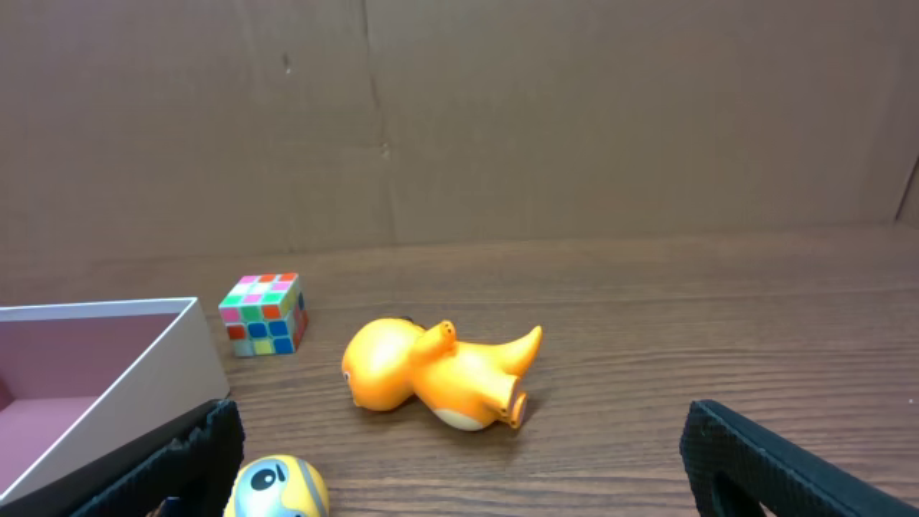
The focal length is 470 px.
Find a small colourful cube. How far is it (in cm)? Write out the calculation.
Pixel: (262, 315)
Opposite edges: (221, 319), (305, 311)
Apparent size = sqrt((305 - 221)**2 + (319 - 311)**2) = 84 px
Actual size ~ 7.5 cm
Depth = focal length * actual size / apparent size = 470 * 7.5 / 84 = 42.0 cm
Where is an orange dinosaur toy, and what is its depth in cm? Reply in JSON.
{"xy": [438, 376], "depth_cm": 31.2}
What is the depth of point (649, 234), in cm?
62.3
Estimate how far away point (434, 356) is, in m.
0.314
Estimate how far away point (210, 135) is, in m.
0.580
